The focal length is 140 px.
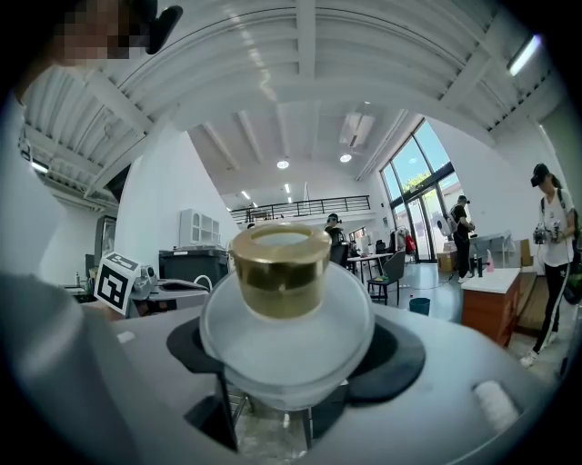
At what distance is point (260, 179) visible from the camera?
243.16 inches

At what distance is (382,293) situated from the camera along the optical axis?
189.1cm

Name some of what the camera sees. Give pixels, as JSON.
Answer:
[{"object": "gold cap", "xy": [280, 266]}]

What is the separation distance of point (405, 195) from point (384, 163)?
1650 millimetres

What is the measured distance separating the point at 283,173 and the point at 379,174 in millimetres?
4471

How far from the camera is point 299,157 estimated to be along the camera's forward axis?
6060 millimetres

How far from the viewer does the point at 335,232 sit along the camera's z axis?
51.08 inches

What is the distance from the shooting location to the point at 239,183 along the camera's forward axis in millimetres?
6154

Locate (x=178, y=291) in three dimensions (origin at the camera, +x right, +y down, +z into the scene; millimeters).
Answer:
(-201, 106, 190)

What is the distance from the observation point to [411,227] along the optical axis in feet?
13.268

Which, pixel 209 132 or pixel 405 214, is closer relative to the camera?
pixel 209 132

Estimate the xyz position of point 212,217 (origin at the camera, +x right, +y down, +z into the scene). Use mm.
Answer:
(-1856, -361, 2924)

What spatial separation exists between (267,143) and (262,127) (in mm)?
820

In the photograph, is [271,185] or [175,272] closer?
[175,272]

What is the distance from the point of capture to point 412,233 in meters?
4.030

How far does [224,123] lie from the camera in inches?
148.73

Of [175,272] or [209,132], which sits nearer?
[175,272]

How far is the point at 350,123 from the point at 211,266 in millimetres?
5473
